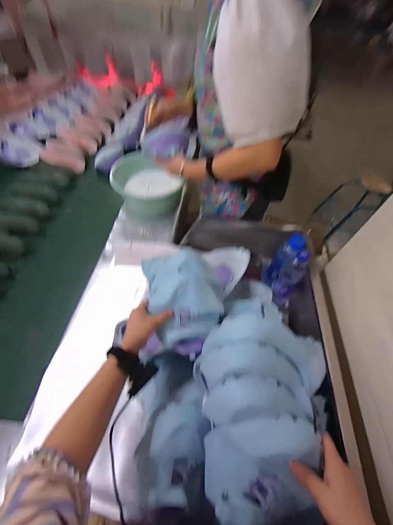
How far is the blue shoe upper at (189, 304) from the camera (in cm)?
54.7
